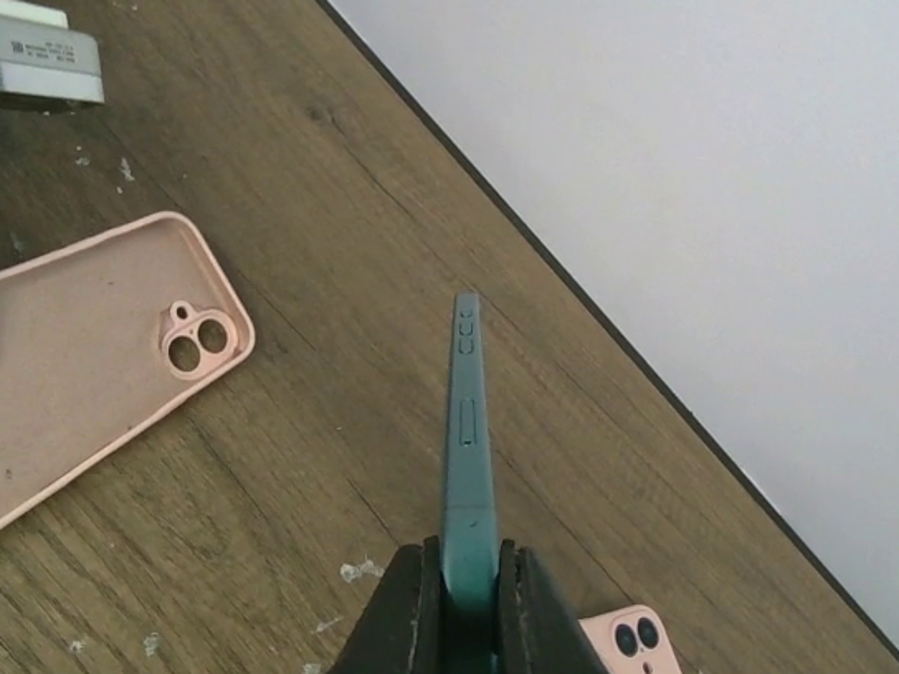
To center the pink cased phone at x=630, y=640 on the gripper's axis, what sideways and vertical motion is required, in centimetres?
Right 8 cm / down 21 cm
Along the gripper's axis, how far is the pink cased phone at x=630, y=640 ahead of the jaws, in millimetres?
Around 178 mm
